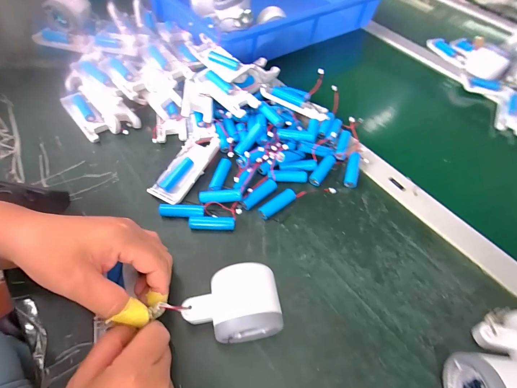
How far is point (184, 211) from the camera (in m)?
0.317
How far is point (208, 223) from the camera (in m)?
0.313
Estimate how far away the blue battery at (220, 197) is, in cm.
33.2
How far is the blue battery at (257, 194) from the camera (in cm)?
34.6
